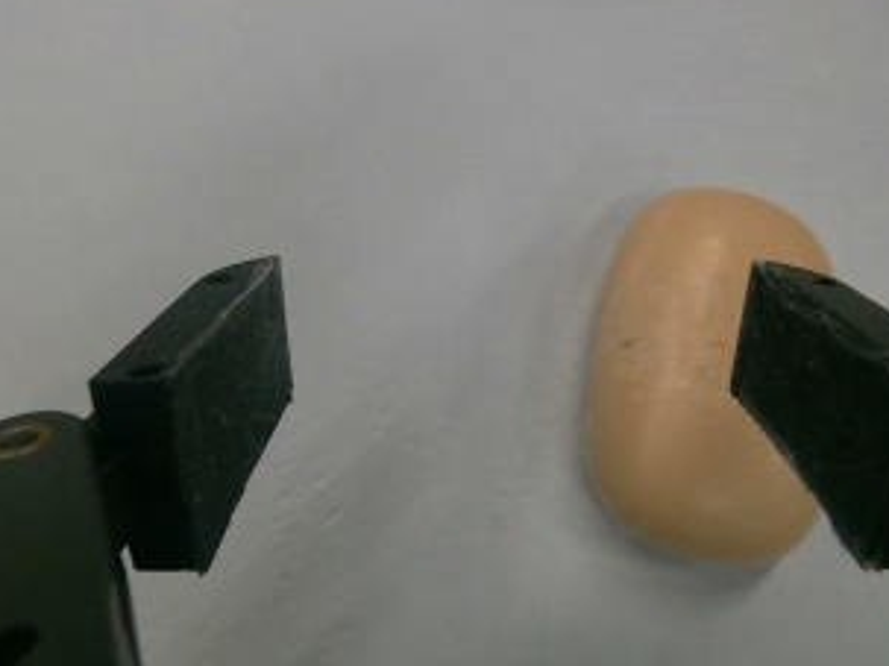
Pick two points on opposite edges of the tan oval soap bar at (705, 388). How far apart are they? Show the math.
Physical size ≈ 8.9 cm
Opposite edges: (697, 553), (715, 190)
Size in the image = √((715 − 697)² + (553 − 190)²) = 363 px
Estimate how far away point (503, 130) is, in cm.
19.4
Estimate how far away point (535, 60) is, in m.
0.20
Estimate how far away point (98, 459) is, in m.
0.07
